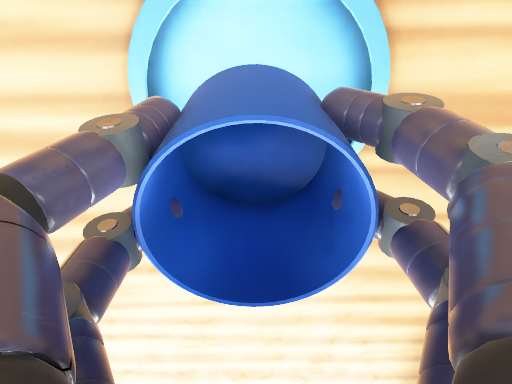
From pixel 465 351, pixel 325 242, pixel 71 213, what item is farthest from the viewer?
pixel 325 242

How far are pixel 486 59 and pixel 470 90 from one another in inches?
0.84

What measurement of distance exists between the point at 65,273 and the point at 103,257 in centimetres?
1.3

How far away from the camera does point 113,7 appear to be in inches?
8.55

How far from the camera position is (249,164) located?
0.611 feet

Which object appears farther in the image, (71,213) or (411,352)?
(411,352)

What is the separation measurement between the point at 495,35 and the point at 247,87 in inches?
7.85

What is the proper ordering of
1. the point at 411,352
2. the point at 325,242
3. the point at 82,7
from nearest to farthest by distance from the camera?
the point at 325,242 → the point at 82,7 → the point at 411,352

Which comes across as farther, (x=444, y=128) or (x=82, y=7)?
(x=82, y=7)

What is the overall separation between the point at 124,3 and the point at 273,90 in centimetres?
15.0

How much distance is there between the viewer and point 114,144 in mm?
107

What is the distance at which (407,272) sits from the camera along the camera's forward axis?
12.7 cm

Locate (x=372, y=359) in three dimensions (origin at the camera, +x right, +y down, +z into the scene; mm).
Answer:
(143, 206, 425)

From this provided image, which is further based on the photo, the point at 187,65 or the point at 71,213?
the point at 187,65

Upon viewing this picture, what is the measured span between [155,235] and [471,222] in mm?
109

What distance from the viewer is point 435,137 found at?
0.097 m

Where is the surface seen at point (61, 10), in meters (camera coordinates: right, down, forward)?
(-0.122, -0.114, 0.218)

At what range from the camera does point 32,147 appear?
26.9 centimetres

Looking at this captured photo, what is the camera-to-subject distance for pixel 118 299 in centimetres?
36.3

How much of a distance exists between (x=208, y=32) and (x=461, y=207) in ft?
0.646

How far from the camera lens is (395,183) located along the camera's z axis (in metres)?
0.288

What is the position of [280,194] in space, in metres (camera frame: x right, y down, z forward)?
(0.014, 0.001, 0.198)

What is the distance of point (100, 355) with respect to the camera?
0.321 ft
